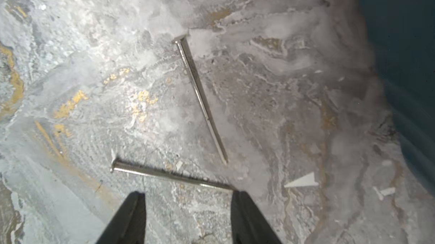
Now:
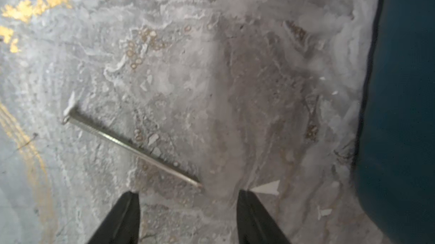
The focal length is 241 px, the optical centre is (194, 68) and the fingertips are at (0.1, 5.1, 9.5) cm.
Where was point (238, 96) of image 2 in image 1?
[236, 114]
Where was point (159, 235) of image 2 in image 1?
[216, 233]
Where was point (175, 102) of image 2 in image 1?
[184, 135]
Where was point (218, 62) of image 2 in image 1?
[204, 95]
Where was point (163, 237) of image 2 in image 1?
[220, 234]
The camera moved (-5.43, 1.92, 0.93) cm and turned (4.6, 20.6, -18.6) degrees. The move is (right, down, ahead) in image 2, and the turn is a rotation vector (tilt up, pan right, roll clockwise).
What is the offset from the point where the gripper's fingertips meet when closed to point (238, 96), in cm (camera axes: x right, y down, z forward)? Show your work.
Same point in image 1: (236, 114)
Lens distortion: small
Corrected for the turn = (236, 114) rotated by (-4.6, -20.6, 18.6) degrees = (129, 132)
Shift in x = 129 - 238 = -109 px
Pixels from centre = 129 - 194 = -65 px
Depth = (focal length * move right - pixels from centre * move ahead) / shift = (241 * (-5.43) - (-65) * 0.93) / (-109) = (-1308.63 - (-60.45)) / (-109) = -1248.18 / (-109) = 11.5 cm
Right of the camera = (x - centre x) * depth / focal length = (238 - 194) * 11.5 / 241 = 2.1 cm
Down from the camera = (y - centre y) * depth / focal length = (96 - 68) * 11.5 / 241 = 1.3 cm
From the fingertips = (right, down, depth) - fingertips = (2.1, 1.3, 11.5) - (0.1, 5.1, 9.5) = (2.0, -3.8, 2.0) cm
Between the fingers? no
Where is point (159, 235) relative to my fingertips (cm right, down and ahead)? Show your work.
Same point in image 1: (216, 233)
Lens distortion: small
Corrected for the turn = (216, 233) rotated by (-4.6, -20.6, 18.6) degrees = (61, 261)
Shift in x = 61 - 159 = -98 px
Pixels from centre = 61 - 194 = -133 px
Depth = (focal length * move right - pixels from centre * move ahead) / shift = (241 * (-5.43) - (-133) * 0.93) / (-98) = (-1308.63 - (-123.69)) / (-98) = -1184.94 / (-98) = 12.1 cm
Right of the camera ~ -1.8 cm
Down from the camera ~ 7.8 cm
From the fingertips = (right, down, depth) - fingertips = (-1.8, 7.8, 12.1) - (0.1, 5.1, 9.5) = (-1.9, 2.7, 2.6) cm
Between the fingers? no
